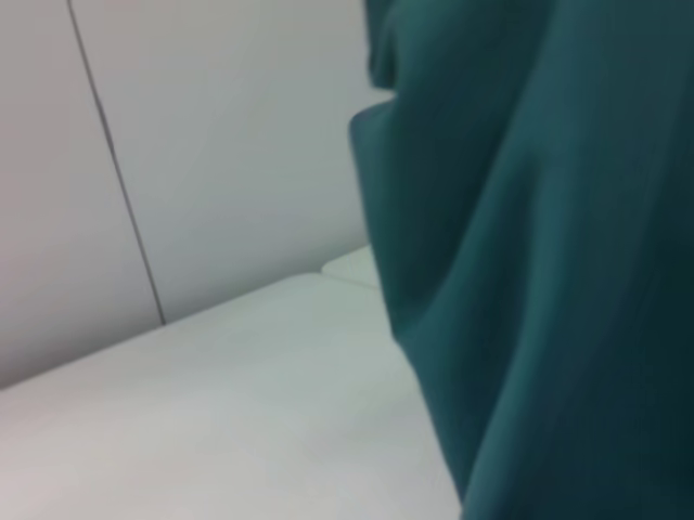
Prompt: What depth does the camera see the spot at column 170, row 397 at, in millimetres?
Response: Depth: 516mm.

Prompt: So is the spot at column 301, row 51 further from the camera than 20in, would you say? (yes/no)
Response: Yes.

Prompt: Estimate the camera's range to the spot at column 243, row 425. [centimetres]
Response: Depth: 45.2cm.

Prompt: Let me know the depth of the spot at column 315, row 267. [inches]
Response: Looks like 30.7in.

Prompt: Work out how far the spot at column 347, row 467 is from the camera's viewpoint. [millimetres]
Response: Estimated at 383mm.

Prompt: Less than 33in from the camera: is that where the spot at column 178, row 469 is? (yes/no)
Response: Yes.

